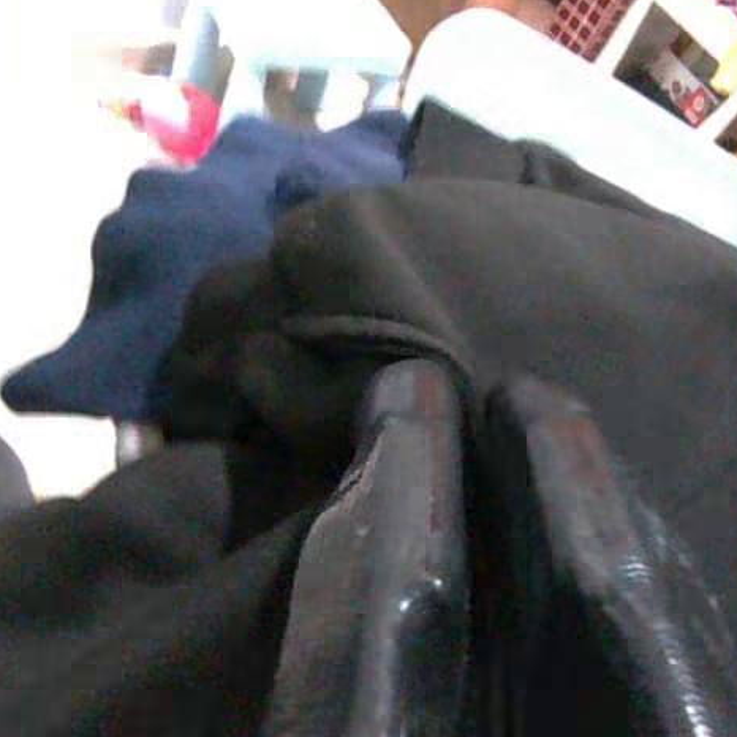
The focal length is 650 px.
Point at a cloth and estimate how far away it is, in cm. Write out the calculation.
Location: (181, 225)
Endpoints: (27, 410), (311, 134)
Size in pixels = sqrt((311 - 27)**2 + (410 - 134)**2) = 396 px
Real size ~ 15.2 cm
Depth = focal length * real size / size in pixels = 650 * 15.2 / 396 = 24.9 cm
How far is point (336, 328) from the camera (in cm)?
10.9
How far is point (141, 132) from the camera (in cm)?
111.7
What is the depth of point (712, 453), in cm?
12.2
